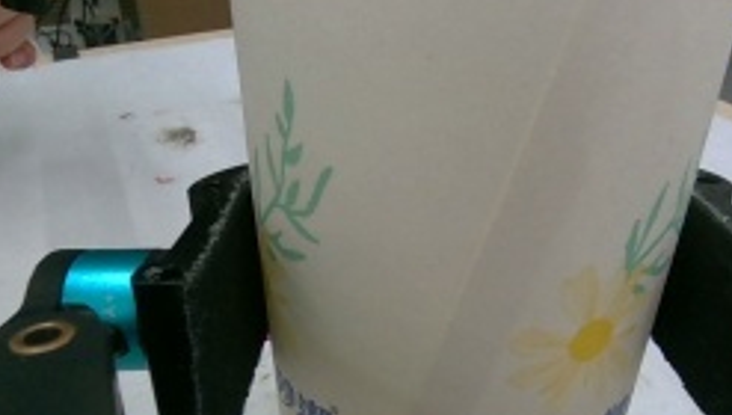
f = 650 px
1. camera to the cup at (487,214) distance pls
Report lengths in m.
0.066 m
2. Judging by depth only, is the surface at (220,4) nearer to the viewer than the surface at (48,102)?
No
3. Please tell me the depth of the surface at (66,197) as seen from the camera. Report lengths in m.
0.348 m
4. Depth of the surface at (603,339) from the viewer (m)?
0.076 m
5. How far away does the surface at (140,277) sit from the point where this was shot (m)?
0.071 m
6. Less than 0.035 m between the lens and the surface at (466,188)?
No
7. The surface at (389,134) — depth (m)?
0.065 m
